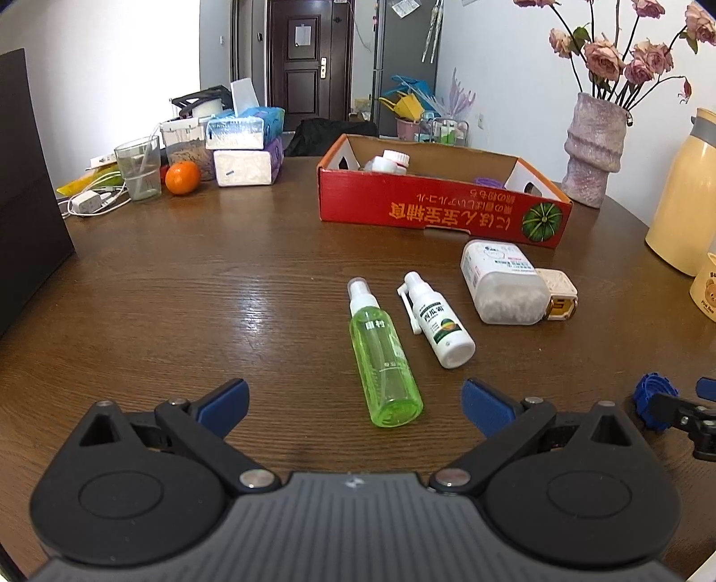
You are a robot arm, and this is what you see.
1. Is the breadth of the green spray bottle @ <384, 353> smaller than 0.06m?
yes
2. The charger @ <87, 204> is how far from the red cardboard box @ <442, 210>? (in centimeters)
59.9cm
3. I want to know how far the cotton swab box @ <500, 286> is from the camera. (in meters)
0.260m
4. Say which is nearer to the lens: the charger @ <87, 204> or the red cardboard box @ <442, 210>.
the red cardboard box
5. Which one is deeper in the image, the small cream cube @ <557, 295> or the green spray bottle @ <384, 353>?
the small cream cube
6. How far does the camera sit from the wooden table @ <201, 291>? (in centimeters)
29.8cm
